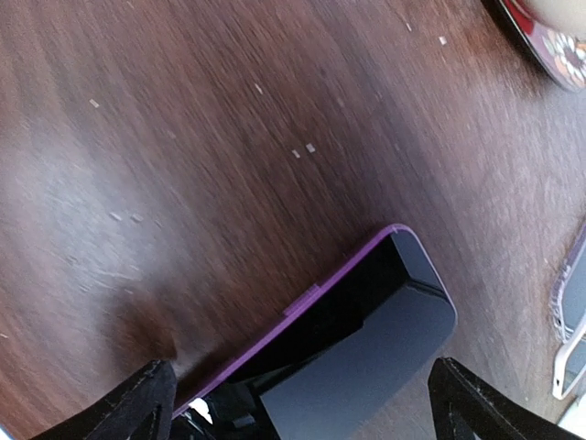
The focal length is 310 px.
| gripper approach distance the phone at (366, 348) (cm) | 2.9 |
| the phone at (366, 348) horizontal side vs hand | right |
